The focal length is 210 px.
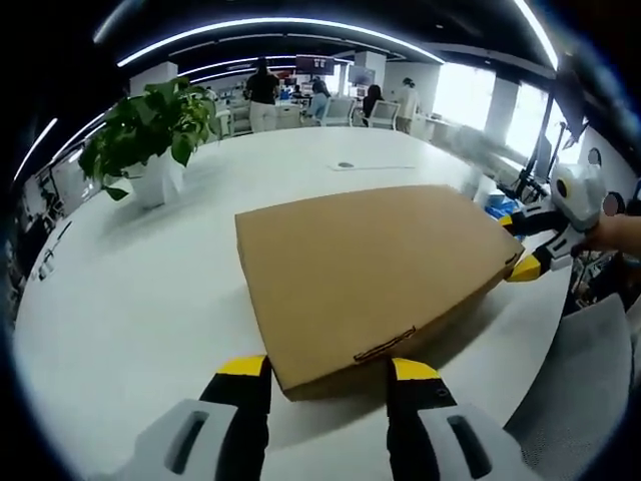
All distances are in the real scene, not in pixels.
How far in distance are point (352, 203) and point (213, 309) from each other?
188 mm

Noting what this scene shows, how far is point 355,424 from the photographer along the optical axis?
0.142 metres

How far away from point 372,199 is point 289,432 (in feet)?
0.748

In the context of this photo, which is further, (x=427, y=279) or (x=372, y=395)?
(x=372, y=395)

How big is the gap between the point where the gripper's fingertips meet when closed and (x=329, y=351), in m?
0.027

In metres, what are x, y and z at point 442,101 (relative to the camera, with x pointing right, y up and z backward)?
(2.449, 3.488, -3.130)

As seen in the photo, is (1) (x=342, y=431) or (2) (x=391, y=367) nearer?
(2) (x=391, y=367)

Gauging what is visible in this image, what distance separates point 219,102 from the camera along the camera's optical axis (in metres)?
3.366

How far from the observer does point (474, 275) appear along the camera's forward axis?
139 millimetres

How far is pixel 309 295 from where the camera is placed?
12.1 centimetres

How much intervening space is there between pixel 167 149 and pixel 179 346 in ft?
1.294

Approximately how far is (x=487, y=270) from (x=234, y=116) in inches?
125.79

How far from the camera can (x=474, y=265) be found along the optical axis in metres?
0.147

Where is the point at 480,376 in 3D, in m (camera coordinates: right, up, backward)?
(0.168, -0.128, -0.165)

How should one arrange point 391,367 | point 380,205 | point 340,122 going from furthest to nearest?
point 340,122 → point 380,205 → point 391,367

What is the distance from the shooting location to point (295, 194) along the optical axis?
0.393m

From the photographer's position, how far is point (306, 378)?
3.47 inches

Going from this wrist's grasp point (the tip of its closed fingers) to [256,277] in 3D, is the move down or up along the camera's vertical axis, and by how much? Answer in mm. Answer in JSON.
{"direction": "up", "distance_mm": 41}

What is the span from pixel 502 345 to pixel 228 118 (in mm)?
3319

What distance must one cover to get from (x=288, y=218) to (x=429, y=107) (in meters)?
5.258

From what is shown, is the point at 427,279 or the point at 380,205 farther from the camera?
the point at 380,205

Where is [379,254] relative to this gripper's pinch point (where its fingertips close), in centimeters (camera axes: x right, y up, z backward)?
(3.7, 5.6, -2.3)

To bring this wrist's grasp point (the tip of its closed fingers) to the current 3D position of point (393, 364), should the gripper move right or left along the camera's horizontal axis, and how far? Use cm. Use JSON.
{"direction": "right", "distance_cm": 3.6}

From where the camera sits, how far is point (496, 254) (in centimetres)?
16.0

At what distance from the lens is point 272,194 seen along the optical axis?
390 millimetres

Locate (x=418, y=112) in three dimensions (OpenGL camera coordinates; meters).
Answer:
(1.679, 2.834, -3.035)

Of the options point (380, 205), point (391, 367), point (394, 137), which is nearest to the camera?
point (391, 367)
